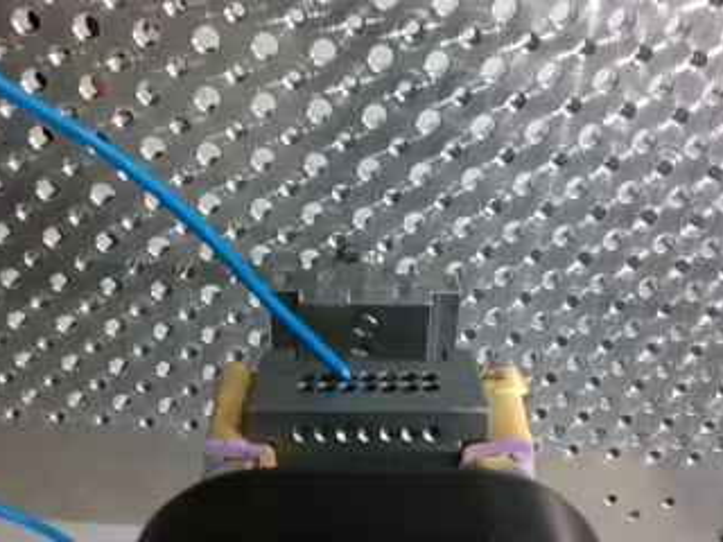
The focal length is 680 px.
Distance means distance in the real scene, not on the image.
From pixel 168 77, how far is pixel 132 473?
0.623ft

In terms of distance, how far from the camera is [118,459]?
321 mm

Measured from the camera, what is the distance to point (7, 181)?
0.848 ft

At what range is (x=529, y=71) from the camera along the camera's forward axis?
0.241 metres

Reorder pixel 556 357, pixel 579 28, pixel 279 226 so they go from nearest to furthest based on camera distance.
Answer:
1. pixel 579 28
2. pixel 279 226
3. pixel 556 357

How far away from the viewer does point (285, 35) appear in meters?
0.235

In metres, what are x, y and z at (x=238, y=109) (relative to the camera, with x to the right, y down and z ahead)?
(-0.044, -0.058, 0.246)

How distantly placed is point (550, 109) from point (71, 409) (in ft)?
0.791

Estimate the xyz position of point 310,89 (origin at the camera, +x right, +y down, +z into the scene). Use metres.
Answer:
(-0.018, -0.064, 0.243)

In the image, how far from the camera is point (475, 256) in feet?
0.901

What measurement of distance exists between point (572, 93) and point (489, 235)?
0.061 metres

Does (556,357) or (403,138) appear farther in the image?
(556,357)

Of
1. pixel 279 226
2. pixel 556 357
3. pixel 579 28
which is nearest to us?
pixel 579 28

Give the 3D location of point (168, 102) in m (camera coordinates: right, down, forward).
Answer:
(-0.069, -0.060, 0.245)

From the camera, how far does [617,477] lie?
33.1cm

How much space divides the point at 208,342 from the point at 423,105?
0.134m

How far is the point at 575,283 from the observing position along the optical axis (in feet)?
0.922

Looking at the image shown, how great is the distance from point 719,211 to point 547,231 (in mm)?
66

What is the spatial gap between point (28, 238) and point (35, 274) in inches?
0.63

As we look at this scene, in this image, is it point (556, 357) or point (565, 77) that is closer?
point (565, 77)

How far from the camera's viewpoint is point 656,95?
0.246 m

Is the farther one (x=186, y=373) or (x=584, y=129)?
(x=186, y=373)

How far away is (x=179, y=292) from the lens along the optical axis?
0.921 ft
